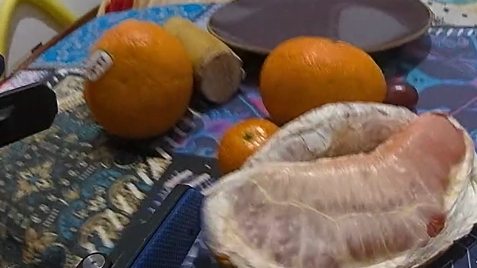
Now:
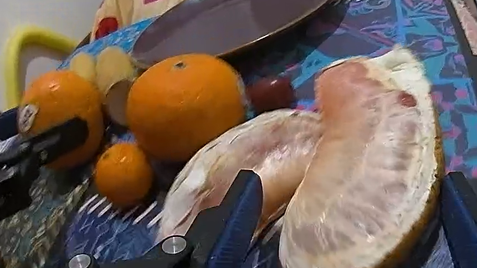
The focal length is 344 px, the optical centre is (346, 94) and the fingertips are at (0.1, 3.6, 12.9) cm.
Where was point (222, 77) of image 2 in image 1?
[371, 65]
